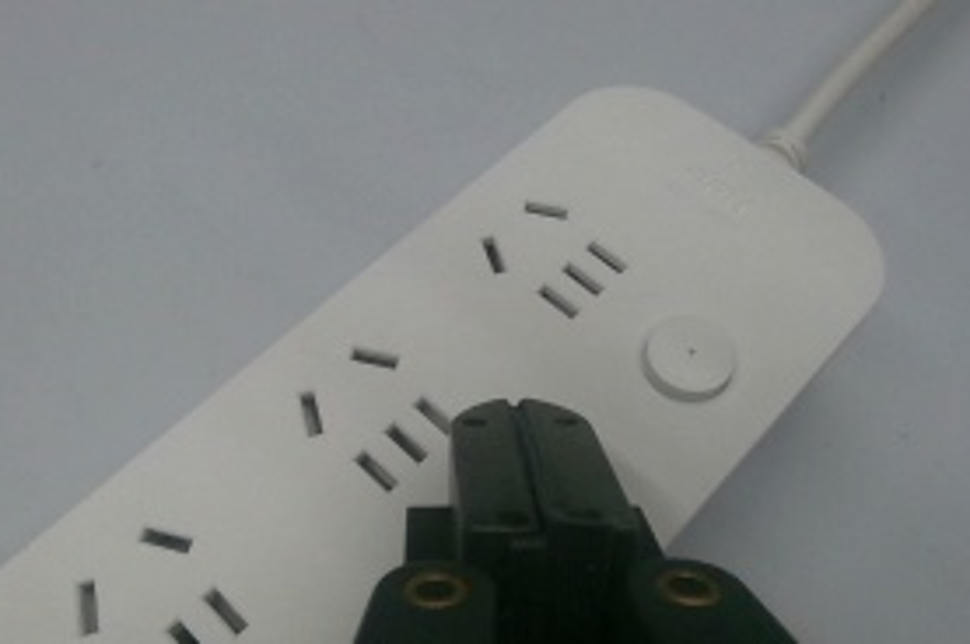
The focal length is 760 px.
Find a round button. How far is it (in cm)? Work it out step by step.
Location: (691, 351)
Opposite edges: (646, 358), (733, 358)
Apparent span = 733 − 646 = 87 px
True span ≈ 1.4 cm
Depth = focal length × true span ÷ apparent span = 760 × 1.4 ÷ 87 = 12.2 cm
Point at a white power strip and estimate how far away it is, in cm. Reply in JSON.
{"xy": [639, 281], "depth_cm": 12.9}
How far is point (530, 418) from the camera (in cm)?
9.3
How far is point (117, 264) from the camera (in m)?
0.169
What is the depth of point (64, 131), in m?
0.186
